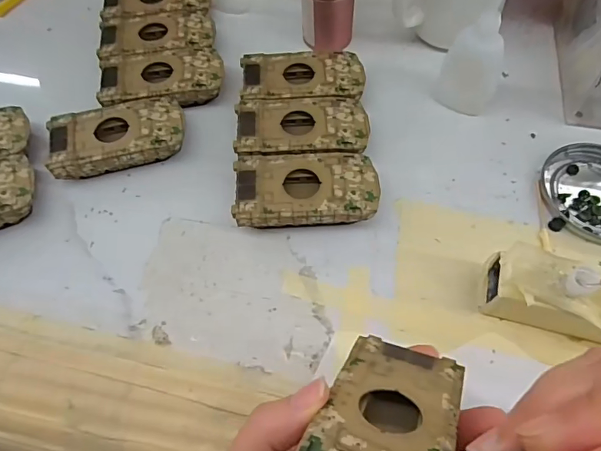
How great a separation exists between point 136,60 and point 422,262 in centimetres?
27.6

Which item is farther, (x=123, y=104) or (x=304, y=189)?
(x=123, y=104)

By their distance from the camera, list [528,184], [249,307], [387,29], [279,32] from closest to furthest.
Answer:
[249,307], [528,184], [387,29], [279,32]

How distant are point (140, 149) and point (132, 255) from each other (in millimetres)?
76

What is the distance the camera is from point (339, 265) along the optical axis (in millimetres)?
305

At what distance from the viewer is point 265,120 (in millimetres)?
335

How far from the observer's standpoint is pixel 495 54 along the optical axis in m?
0.320

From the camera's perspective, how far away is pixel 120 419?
0.261 m

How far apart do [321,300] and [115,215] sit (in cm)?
15.9

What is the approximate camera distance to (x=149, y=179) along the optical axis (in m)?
0.342

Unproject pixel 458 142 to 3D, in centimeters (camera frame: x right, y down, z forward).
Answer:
(12.2, -6.5, 35.0)

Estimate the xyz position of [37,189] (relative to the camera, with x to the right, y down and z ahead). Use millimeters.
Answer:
(-192, -27, 337)

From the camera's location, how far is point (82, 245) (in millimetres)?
320

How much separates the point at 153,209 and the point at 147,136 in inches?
2.10

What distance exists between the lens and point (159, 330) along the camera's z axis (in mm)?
290

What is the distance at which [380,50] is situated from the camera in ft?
1.311

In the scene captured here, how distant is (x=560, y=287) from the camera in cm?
25.9

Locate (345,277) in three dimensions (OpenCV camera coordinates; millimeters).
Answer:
(29, 33, 301)

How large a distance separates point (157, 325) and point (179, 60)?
21.1 cm

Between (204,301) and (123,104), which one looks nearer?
(204,301)

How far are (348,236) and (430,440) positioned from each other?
0.161m

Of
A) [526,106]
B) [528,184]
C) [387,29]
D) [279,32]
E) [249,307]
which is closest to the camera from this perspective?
[249,307]

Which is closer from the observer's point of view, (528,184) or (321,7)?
(528,184)
